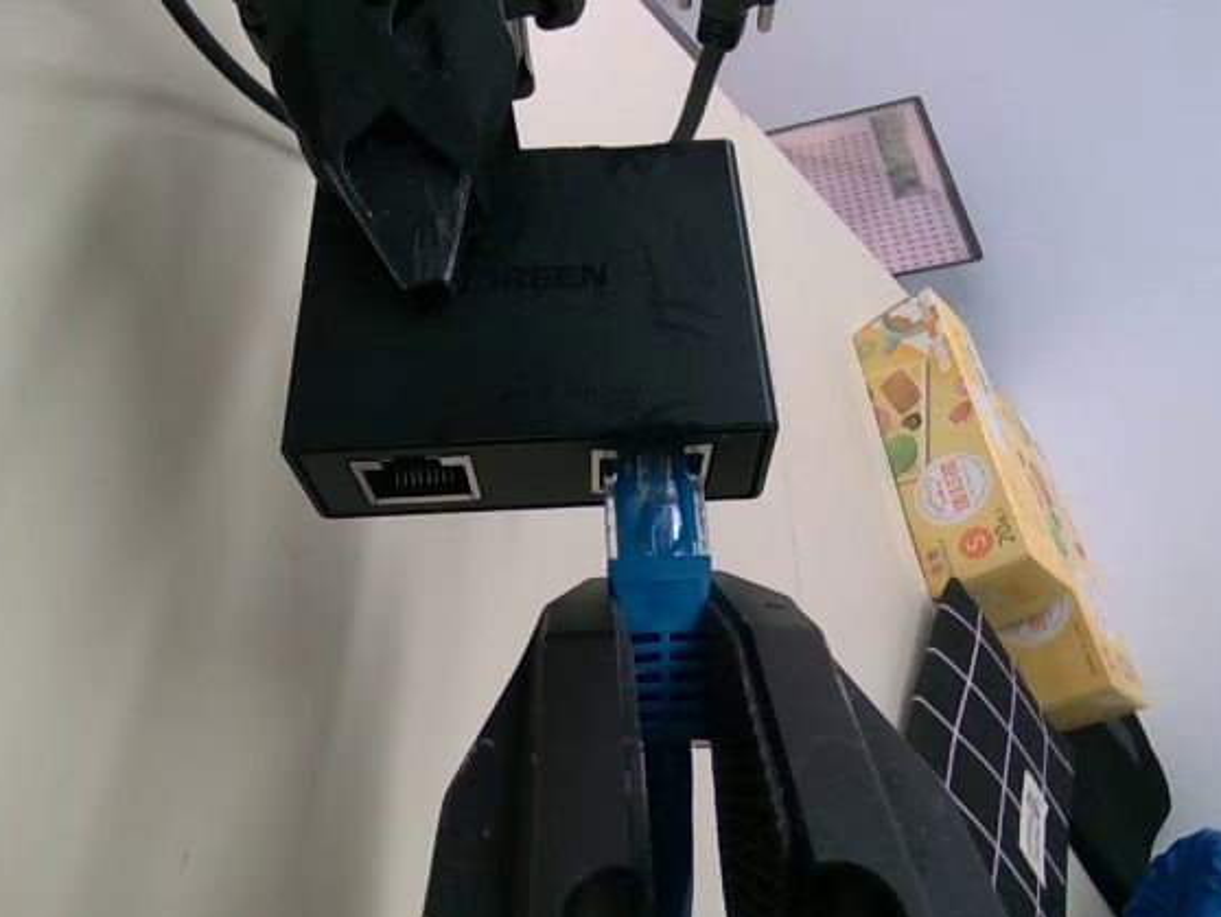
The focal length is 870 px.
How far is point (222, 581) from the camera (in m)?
0.185
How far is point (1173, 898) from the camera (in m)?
0.417
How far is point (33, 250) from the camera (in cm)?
18.7
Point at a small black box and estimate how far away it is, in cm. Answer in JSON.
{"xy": [598, 329], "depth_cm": 10.8}
